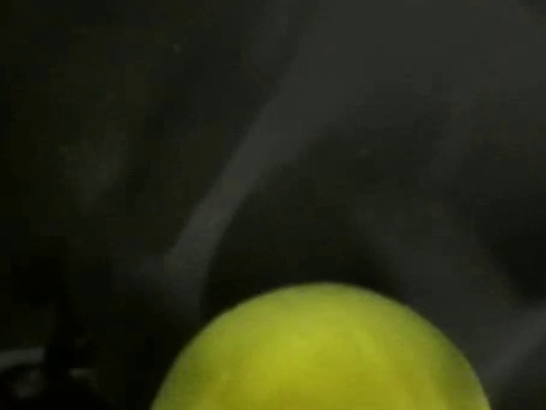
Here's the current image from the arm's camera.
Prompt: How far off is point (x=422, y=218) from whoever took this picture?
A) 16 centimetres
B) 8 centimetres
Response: A)

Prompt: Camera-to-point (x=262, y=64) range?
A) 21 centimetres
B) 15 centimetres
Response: B)

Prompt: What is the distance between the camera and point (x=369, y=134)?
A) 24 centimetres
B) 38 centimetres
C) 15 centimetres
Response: C)

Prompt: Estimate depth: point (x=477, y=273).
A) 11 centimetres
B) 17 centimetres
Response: B)

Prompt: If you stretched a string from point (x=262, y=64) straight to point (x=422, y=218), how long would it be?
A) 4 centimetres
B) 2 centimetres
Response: A)

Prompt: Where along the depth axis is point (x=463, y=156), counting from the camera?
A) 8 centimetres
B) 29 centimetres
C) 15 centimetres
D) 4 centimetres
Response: C)

